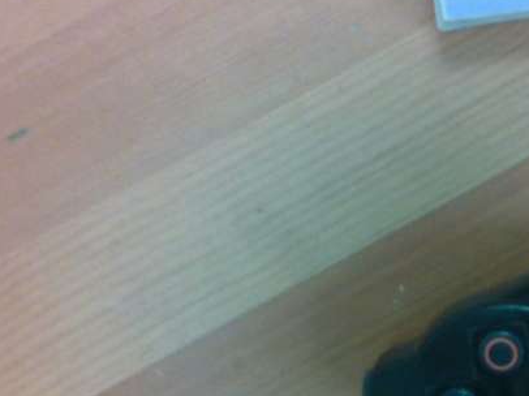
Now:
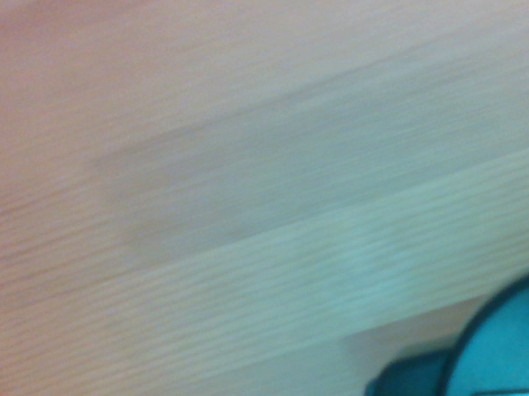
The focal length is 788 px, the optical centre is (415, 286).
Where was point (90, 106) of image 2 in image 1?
out of view
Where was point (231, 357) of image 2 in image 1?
out of view
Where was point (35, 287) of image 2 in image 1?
out of view
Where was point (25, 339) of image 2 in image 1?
out of view
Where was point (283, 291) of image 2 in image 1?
out of view
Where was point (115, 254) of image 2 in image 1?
out of view
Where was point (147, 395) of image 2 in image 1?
out of view
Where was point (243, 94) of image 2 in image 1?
out of view
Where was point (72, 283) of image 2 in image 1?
out of view
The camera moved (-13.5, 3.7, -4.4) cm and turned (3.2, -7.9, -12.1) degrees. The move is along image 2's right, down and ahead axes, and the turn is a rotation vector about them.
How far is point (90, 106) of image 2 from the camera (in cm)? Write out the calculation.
In image 1: out of view, so can't triangulate
Estimated depth ~ 27.4 cm
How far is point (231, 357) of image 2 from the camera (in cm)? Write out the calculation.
In image 1: out of view, so can't triangulate
Estimated depth ~ 27.8 cm
